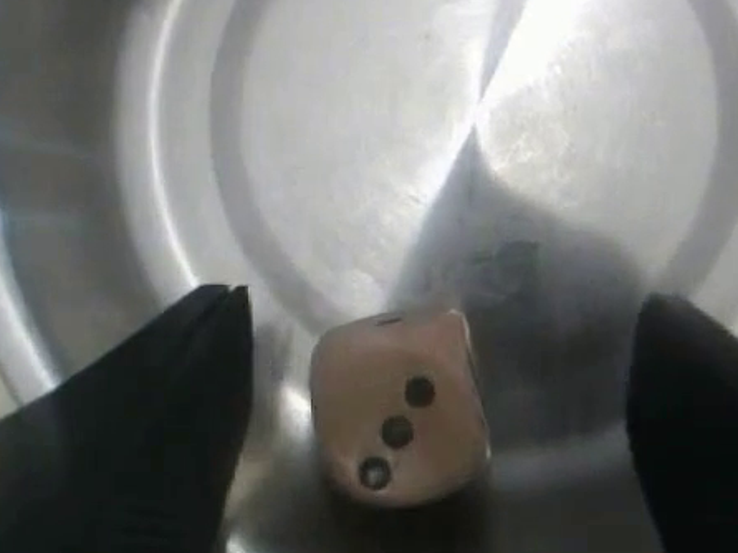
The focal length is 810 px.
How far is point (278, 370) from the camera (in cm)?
16.7
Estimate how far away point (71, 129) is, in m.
0.152
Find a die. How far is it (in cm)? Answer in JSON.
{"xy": [397, 408], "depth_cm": 13.4}
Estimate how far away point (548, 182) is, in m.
0.173
